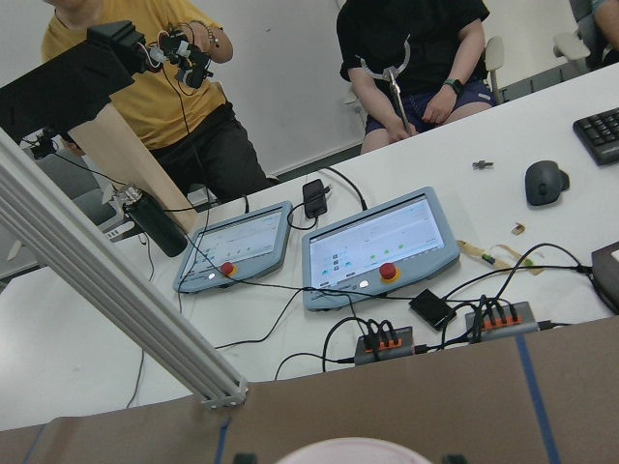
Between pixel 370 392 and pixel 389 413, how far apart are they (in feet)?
0.119

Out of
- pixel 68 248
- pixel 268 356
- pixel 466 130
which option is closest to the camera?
pixel 68 248

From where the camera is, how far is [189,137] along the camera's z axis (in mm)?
1489

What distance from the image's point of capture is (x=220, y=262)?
1058 millimetres

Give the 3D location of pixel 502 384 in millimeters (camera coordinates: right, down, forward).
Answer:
(214, 172, 499)

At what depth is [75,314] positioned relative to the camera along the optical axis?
1237 millimetres

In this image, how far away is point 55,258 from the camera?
1.503 feet

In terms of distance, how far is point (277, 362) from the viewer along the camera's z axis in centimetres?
80.4

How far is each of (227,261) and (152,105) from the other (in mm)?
705

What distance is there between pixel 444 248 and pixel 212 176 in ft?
3.058

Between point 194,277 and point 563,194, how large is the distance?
788 mm

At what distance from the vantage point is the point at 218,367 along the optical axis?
59.1 centimetres

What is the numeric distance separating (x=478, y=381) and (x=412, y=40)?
4.435ft

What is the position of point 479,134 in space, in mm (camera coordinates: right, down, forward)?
(382, -217, 1014)

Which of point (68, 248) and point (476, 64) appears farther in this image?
point (476, 64)

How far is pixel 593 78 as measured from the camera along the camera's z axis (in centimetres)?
97.5

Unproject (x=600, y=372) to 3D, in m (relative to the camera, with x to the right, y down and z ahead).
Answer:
(0.301, 0.148, 0.464)

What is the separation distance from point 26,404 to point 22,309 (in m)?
0.468

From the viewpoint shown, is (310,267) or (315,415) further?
(310,267)

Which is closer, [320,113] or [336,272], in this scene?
[336,272]

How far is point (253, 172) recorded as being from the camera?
4.956ft

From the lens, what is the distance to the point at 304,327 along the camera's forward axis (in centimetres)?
83.3

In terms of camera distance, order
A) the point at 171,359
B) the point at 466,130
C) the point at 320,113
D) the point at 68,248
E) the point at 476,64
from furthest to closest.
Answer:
the point at 320,113 → the point at 476,64 → the point at 466,130 → the point at 171,359 → the point at 68,248
